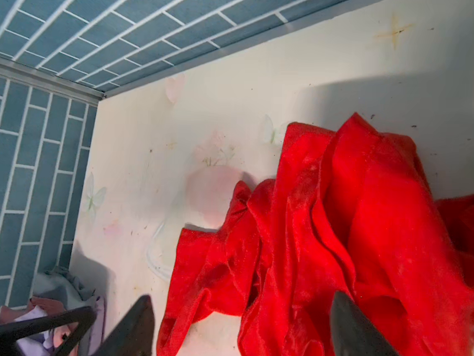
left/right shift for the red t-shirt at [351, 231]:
7.4 centimeters to the right.
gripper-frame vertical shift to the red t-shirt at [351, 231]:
4.0 centimeters down.
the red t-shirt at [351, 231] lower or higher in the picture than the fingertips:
Higher.
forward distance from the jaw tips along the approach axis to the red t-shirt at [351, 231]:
7.5 centimeters.
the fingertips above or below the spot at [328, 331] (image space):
Above.
